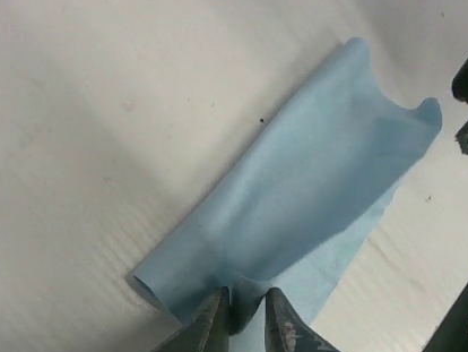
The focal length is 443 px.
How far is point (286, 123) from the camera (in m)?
0.172
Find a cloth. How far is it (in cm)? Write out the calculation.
Location: (302, 196)
Edges: (241, 157), (355, 253)
Span in pixels = √((355 − 241)² + (253 − 157)²) = 149 px
True span ≈ 6.1 cm
Distance = focal length × true span ÷ span in pixels = 443 × 6.1 ÷ 149 = 18.1 cm
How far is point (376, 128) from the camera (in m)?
0.196
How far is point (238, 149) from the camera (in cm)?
16.5
